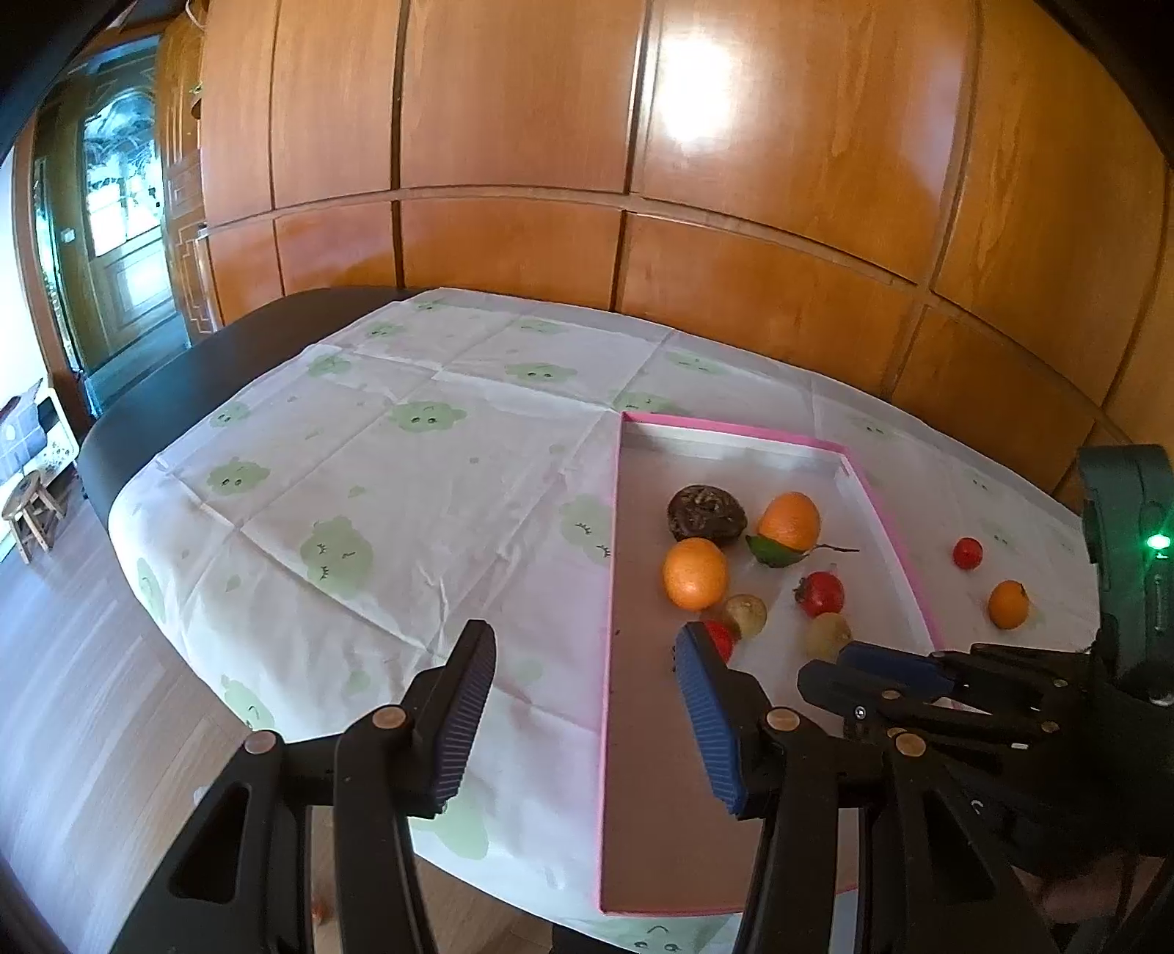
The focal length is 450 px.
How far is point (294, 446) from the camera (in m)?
0.317
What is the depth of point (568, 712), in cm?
19.1
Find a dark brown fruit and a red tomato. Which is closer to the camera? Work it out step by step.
Dark brown fruit: at (703, 511), depth ~ 25.5 cm
Red tomato: at (821, 591), depth ~ 22.2 cm
Compare the depths: 22.2 < 25.5
Answer: red tomato
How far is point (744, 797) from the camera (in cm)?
6.2
